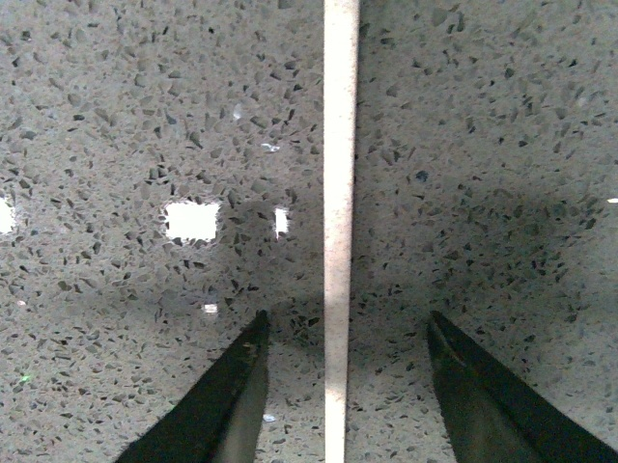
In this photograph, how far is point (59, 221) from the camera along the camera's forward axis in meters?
0.10

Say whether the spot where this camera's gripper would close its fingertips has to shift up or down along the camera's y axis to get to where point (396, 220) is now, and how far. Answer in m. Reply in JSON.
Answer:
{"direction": "up", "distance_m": 0.026}

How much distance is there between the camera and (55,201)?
94 millimetres

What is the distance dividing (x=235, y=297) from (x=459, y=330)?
56mm

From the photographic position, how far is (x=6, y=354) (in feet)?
0.36

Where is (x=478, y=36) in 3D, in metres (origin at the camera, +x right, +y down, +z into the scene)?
(0.035, -0.042, 0.079)

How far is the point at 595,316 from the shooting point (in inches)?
3.89

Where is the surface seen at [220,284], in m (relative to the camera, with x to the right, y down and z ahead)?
(-0.023, 0.012, 0.100)

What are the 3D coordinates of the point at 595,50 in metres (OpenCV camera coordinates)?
(0.060, -0.039, 0.080)

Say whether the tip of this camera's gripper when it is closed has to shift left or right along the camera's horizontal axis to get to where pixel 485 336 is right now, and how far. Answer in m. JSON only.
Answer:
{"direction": "right", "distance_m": 0.039}

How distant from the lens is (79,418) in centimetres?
11.6

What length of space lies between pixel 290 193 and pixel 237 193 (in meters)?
0.01

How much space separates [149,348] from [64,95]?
67 mm

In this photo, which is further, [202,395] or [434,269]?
[434,269]

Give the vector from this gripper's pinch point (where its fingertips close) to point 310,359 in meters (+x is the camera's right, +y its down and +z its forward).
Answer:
(-0.008, 0.011, 0.005)

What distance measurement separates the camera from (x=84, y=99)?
0.09 meters

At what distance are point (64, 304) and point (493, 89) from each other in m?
0.12

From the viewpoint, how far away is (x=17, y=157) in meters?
0.09

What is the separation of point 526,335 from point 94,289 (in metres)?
0.12

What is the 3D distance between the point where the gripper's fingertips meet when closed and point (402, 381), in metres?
0.03

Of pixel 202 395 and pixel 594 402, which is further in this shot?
pixel 594 402

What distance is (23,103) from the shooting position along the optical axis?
0.09 meters

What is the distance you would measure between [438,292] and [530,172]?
3.6cm

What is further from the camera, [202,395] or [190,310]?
[190,310]

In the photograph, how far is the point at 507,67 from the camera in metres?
0.08
